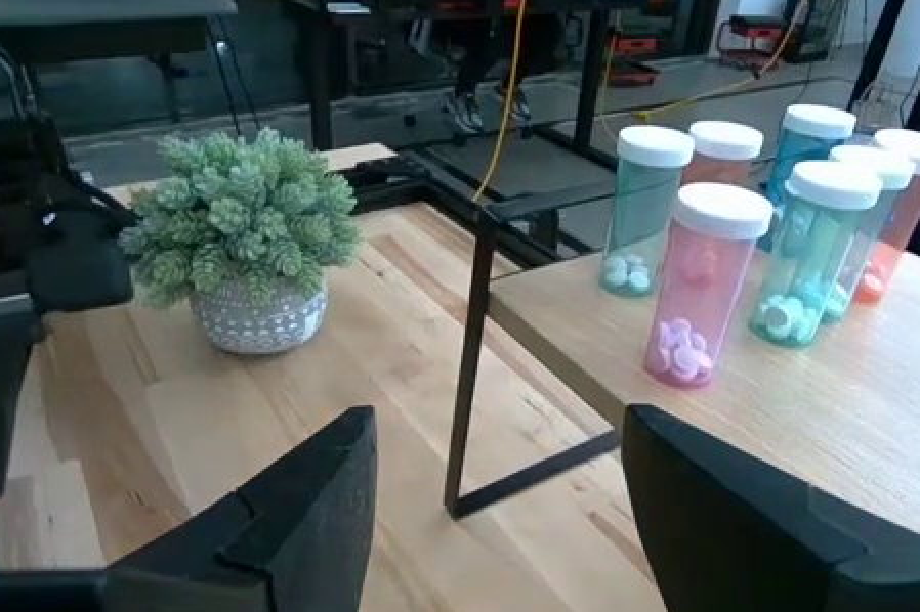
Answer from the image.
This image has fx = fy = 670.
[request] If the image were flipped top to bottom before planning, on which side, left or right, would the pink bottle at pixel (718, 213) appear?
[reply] right
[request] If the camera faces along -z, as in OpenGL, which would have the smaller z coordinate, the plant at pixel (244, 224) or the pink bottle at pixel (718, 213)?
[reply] the plant
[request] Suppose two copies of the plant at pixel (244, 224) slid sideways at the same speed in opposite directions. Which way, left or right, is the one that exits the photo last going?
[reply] right
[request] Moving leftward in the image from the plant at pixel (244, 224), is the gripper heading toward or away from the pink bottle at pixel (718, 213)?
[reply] away from
